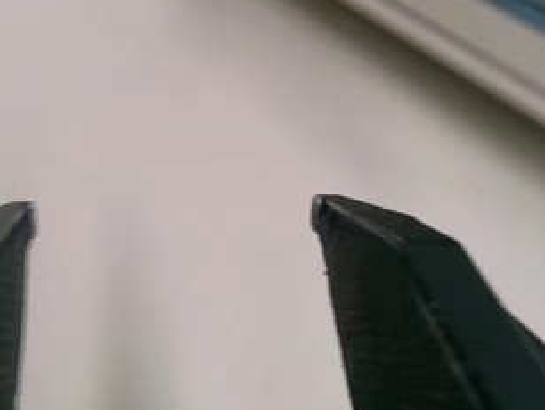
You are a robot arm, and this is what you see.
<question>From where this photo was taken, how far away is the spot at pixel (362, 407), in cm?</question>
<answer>It's roughly 8.7 centimeters from the lens.</answer>
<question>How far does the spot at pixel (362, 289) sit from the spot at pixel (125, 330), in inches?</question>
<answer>About 4.4 inches.</answer>
